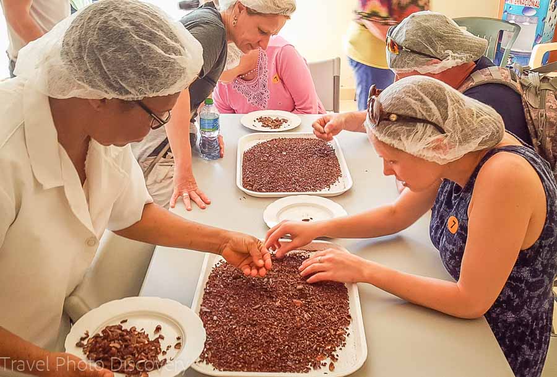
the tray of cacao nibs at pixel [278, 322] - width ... 0.4 m
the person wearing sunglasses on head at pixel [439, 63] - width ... 0.5 m
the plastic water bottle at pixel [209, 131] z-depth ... 2.2 m
